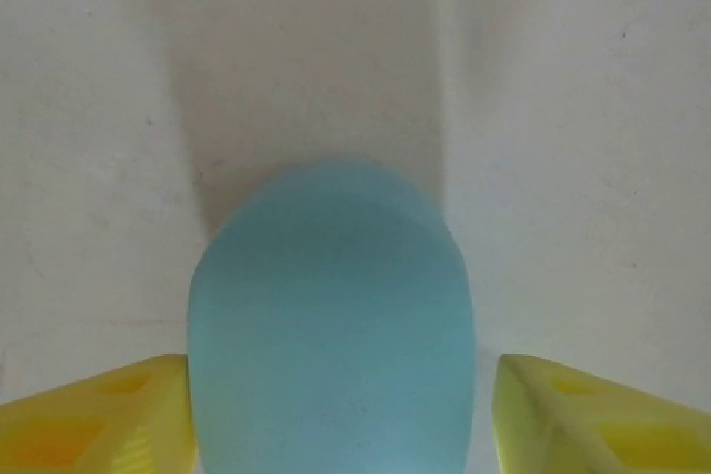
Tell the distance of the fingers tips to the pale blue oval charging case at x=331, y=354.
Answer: 16 mm
